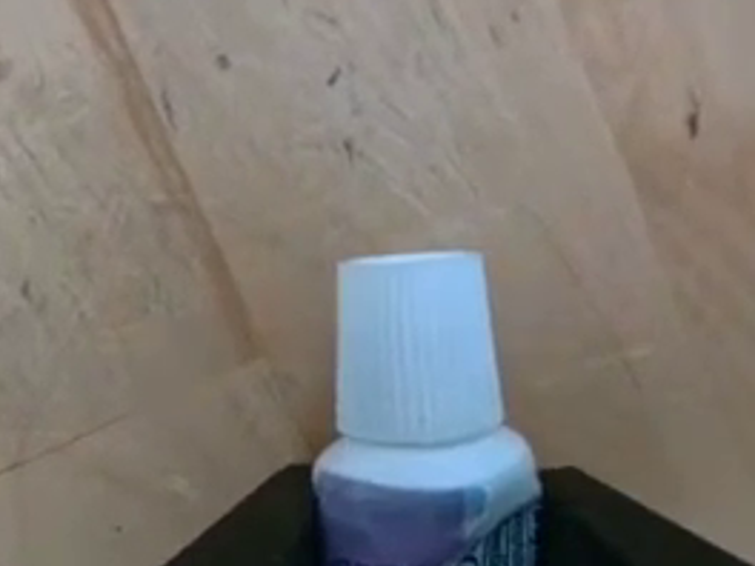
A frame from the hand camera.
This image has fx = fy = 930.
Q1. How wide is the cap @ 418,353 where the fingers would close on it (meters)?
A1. 0.015 m

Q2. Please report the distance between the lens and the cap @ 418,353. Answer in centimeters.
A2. 8.9 cm

